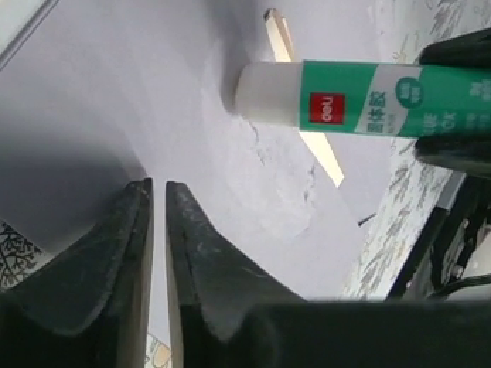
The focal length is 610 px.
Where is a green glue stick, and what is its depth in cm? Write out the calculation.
Pixel: (377, 99)
Endpoints: (395, 136), (398, 66)
Span in the image = √((398 - 395)² + (136 - 66)²) = 70 px
Actual span ≈ 1.8 cm
Distance from the camera = focal length × actual span / span in the image = 610 × 1.8 / 70 = 15.7 cm
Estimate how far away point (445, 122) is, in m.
0.149
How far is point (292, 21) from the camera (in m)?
0.191
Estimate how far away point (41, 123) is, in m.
0.123
